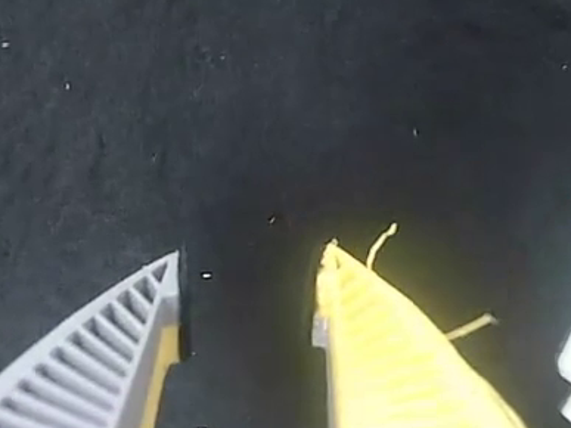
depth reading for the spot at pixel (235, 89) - 15.9 cm
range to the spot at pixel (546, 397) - 15.7 cm
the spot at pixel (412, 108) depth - 16.3 cm
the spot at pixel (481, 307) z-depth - 15.9 cm
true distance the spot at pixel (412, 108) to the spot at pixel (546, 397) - 7.3 cm
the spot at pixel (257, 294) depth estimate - 15.4 cm
